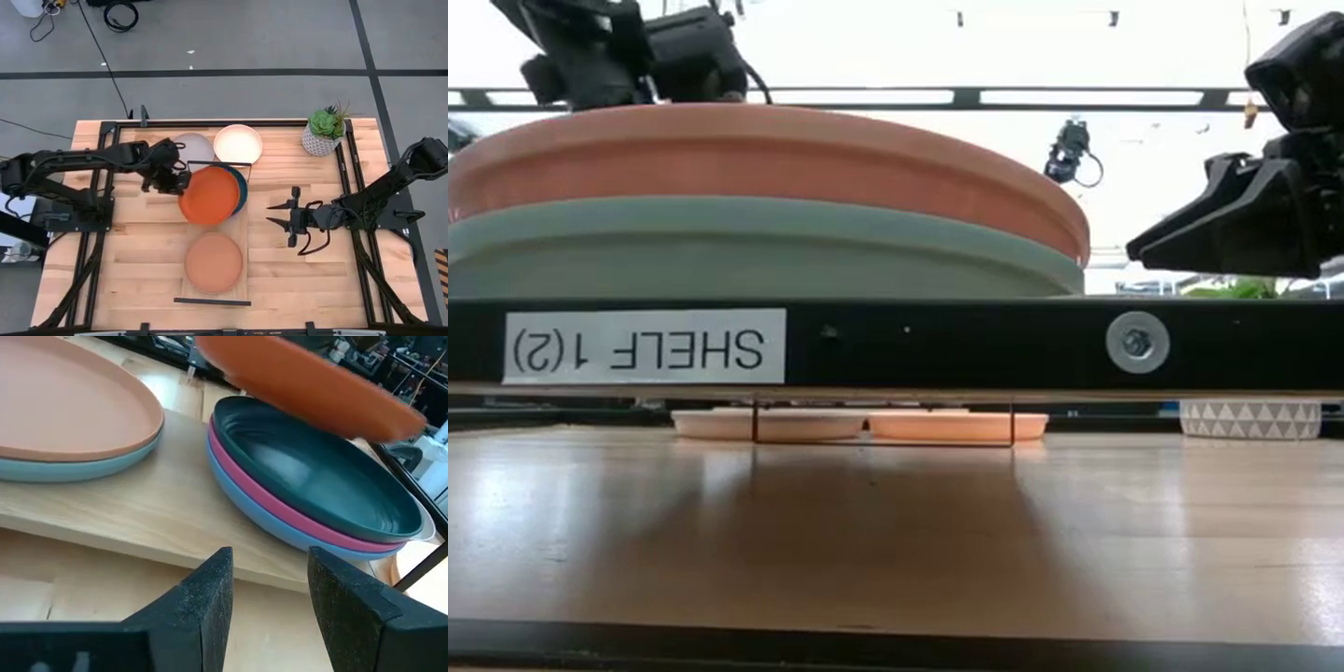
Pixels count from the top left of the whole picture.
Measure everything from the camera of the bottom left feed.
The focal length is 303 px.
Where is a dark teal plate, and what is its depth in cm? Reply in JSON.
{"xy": [323, 467], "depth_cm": 31.7}
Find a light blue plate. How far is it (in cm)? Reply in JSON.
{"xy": [60, 467], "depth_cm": 17.5}
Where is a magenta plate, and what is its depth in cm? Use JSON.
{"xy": [256, 495], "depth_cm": 19.4}
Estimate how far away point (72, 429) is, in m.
0.24
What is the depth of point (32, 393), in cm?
25.1
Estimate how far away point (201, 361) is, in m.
0.56
